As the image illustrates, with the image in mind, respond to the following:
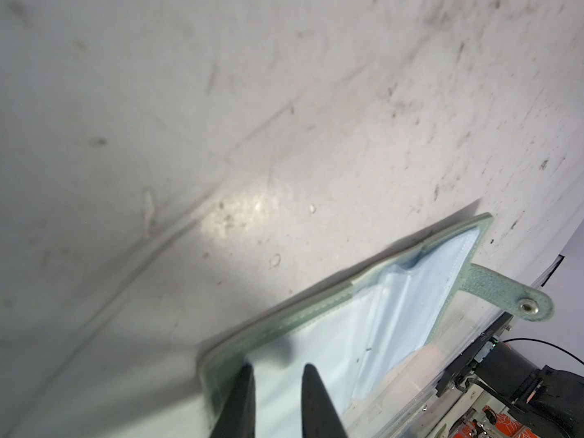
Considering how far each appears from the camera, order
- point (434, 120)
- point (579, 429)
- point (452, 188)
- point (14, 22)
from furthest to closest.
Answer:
point (579, 429) → point (452, 188) → point (434, 120) → point (14, 22)

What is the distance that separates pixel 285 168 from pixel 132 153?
0.030 meters

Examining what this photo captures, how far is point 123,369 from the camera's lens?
6.3 centimetres

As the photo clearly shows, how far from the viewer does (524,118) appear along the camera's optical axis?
0.119 m

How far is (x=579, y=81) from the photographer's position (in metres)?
0.137

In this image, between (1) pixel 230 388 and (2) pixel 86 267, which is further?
(1) pixel 230 388

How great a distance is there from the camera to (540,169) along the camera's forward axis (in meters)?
0.169

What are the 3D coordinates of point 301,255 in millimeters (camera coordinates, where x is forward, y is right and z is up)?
(78, 2, -10)

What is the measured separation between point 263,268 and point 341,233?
2.6 cm

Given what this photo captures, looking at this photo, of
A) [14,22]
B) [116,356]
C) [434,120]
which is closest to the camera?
[14,22]

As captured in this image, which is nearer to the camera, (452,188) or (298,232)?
(298,232)

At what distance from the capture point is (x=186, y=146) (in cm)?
4.8

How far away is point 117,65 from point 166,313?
47mm

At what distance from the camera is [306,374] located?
86 mm

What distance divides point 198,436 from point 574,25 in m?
0.194

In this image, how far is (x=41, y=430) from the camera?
0.058 m

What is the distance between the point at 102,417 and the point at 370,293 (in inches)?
3.61

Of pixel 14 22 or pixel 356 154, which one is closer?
pixel 14 22

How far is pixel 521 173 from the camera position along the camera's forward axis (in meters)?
0.149

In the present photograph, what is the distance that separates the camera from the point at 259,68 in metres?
0.049

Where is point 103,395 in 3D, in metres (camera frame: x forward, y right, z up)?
(0.063, -0.045, -0.039)

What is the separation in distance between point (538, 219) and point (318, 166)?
302 mm

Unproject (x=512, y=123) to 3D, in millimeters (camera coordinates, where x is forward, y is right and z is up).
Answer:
(114, 88, 36)
